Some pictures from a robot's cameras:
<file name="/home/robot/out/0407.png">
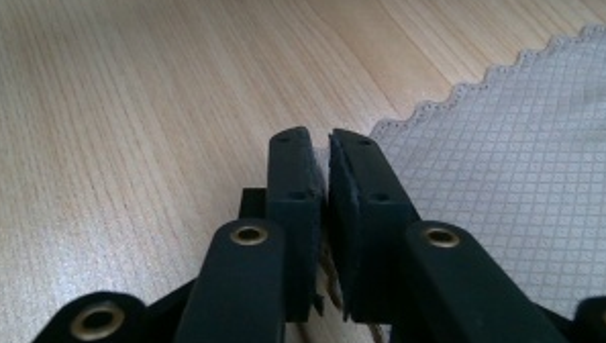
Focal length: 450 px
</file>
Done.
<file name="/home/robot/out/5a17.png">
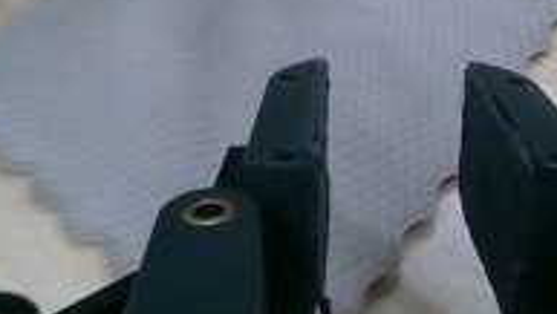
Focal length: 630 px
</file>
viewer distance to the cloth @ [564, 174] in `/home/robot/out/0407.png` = 123 mm
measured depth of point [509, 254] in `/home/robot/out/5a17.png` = 77 mm
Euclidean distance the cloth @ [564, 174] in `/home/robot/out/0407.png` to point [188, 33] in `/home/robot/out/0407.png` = 116 mm
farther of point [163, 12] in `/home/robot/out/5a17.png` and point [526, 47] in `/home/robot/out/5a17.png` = point [163, 12] in `/home/robot/out/5a17.png`
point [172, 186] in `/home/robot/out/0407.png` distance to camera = 113 mm
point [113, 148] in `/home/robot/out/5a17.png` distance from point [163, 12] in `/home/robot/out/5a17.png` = 43 mm
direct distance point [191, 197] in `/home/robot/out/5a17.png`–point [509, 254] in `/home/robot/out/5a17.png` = 39 mm
